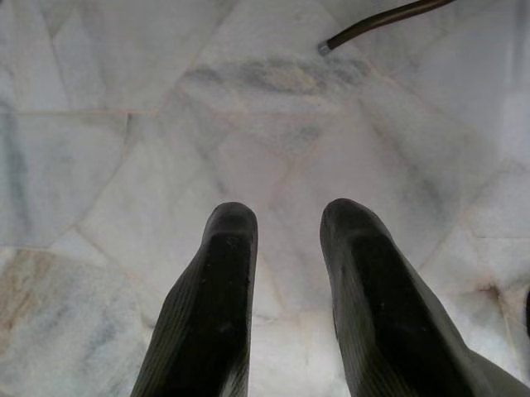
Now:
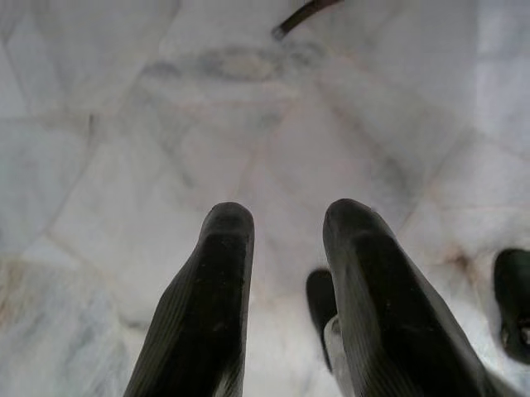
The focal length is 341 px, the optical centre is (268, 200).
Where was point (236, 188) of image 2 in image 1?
[269, 199]
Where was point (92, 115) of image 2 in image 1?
[130, 115]
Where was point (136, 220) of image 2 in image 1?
[166, 222]
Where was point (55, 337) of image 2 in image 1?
[76, 331]
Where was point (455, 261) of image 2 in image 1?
[486, 291]
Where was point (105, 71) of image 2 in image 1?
[146, 73]
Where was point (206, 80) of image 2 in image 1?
[247, 90]
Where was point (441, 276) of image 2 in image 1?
[471, 305]
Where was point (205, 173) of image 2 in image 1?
[240, 181]
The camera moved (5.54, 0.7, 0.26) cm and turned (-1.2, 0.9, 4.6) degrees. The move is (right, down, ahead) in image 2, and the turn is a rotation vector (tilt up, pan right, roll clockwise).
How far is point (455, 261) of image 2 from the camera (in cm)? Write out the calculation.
In image 1: (486, 291)
Lens distortion: small
With the camera's turn undone = (486, 291) rotated by (1.2, -0.9, -4.6) degrees = (484, 265)
Shift in x = 484 - 455 = 29 px
Pixels from centre = 484 - 268 = 216 px
Depth = (focal length * move right - pixels from centre * move ahead) / shift = (341 * 5.54 - 216 * 0.26) / 29 = (1889.14 - 56.16) / 29 = 1832.98 / 29 = 63.2 cm
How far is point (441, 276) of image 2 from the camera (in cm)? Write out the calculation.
In image 1: (471, 305)
Lens distortion: small
With the camera's turn undone = (471, 305) rotated by (1.2, -0.9, -4.6) degrees = (470, 280)
Shift in x = 470 - 441 = 29 px
Pixels from centre = 470 - 268 = 202 px
Depth = (focal length * move right - pixels from centre * move ahead) / shift = (341 * 5.54 - 202 * 0.26) / 29 = (1889.14 - 52.52) / 29 = 1836.62 / 29 = 63.3 cm
